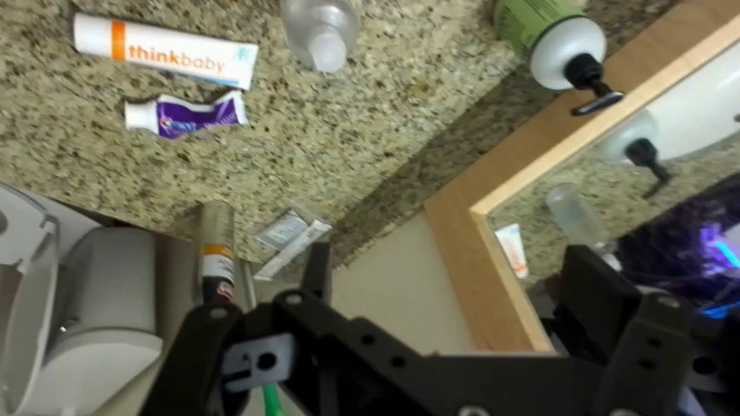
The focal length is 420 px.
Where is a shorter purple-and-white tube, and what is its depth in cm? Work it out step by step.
Position in the image: (191, 115)
Edge pixels: (125, 123), (244, 104)
Size in the image = sqrt((244 - 125)^2 + (123 - 104)^2) = 121 px
Real size: about 12.8 cm
Depth = focal length * real size / size in the image = 420 * 12.8 / 121 = 44.4 cm
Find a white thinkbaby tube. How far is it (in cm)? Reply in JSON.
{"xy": [167, 53], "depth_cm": 41.6}
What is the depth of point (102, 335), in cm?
100.0
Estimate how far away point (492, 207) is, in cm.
50.6
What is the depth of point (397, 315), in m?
0.56
